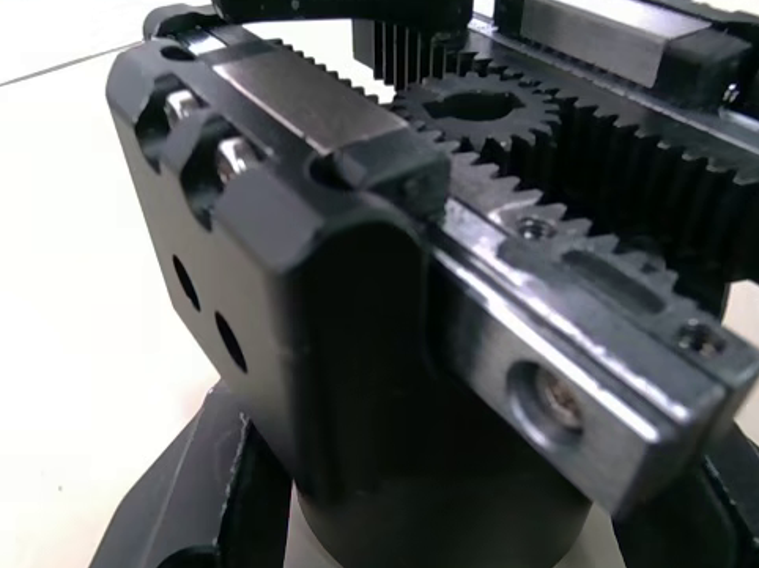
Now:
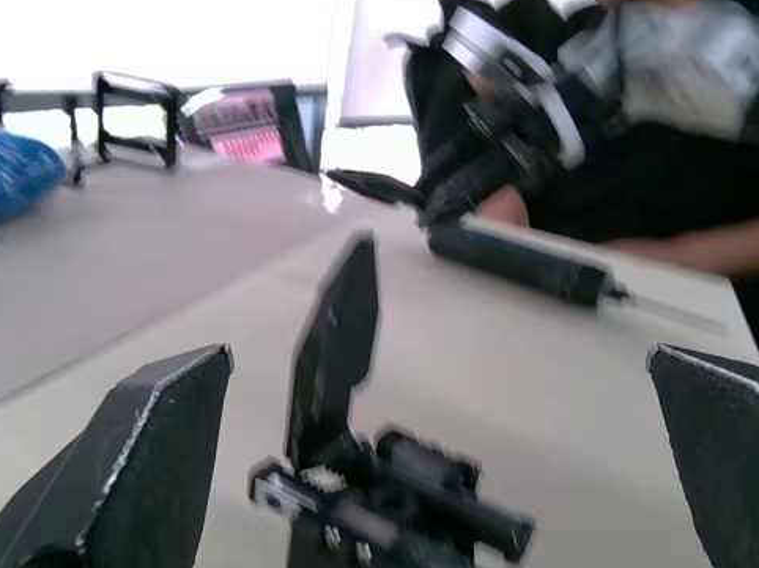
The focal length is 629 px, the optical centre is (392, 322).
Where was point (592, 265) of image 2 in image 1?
out of view
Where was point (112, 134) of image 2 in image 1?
out of view
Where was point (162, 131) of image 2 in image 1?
out of view
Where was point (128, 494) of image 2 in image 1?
on the gripper
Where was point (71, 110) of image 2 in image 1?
out of view
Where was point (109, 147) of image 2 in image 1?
out of view
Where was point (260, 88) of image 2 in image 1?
out of view
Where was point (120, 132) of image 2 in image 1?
out of view
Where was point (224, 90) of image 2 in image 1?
out of view
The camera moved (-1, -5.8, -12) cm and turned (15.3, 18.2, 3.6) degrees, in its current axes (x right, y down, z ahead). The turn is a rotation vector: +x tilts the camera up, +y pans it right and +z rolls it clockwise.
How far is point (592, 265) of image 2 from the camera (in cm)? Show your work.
Match in image 1: out of view, so can't triangulate
Estimated depth ≈ 53.9 cm
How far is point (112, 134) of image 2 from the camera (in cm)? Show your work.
Match in image 1: out of view, so can't triangulate
Estimated depth ≈ 72.6 cm
